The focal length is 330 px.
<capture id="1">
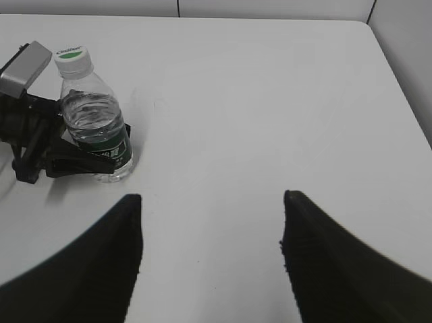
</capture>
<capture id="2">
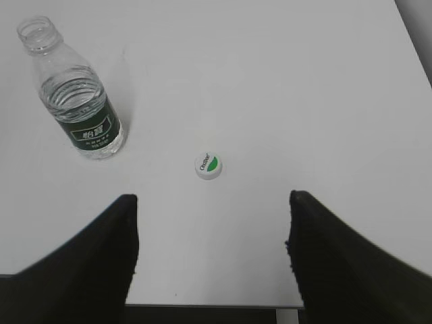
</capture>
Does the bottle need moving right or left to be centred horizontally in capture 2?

right

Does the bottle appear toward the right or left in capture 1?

left

